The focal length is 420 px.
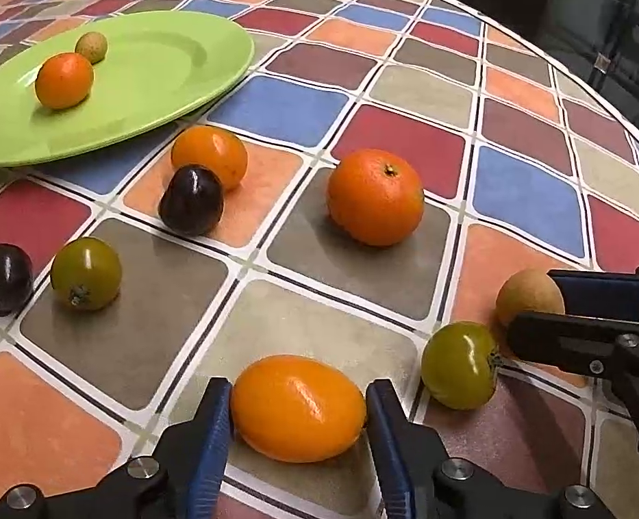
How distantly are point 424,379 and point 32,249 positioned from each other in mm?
171

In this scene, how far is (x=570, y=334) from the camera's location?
0.391 feet

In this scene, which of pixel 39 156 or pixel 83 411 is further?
pixel 39 156

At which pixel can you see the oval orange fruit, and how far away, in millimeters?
[298, 418], 99 millimeters

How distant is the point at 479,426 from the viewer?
129 millimetres

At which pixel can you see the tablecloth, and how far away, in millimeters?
[524, 188], 216 millimeters

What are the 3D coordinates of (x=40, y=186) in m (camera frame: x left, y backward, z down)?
(0.145, -0.183, -0.040)

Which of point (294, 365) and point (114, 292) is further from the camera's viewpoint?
point (114, 292)

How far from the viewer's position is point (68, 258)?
12.9 cm

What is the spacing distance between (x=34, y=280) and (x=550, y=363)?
0.202 meters

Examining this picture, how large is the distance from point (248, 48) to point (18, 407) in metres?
0.240

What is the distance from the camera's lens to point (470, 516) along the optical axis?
0.203 ft

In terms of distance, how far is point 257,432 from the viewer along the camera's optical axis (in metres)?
0.100

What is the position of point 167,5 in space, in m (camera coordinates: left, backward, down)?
(0.159, -0.374, -0.277)

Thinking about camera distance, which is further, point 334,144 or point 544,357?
point 334,144

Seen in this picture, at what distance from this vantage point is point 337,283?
0.530 feet

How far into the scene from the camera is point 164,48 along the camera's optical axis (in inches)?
11.02

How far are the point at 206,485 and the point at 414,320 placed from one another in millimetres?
100

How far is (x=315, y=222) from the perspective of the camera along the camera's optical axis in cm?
18.1
